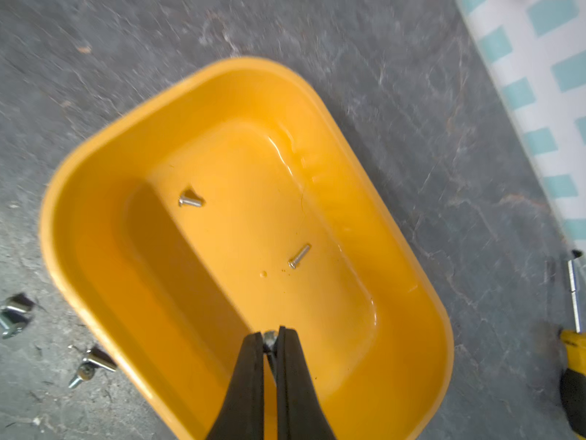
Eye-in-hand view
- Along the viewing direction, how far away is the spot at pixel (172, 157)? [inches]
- That's 7.0 in.
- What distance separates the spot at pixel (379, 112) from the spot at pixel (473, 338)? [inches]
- Just about 9.5 in.
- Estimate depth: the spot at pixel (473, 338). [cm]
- Somewhere near 28.2 cm.
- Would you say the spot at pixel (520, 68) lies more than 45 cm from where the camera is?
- no
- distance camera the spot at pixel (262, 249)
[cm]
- Roughly 20.2 cm.
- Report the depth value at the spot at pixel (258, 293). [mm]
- About 201 mm from the camera.
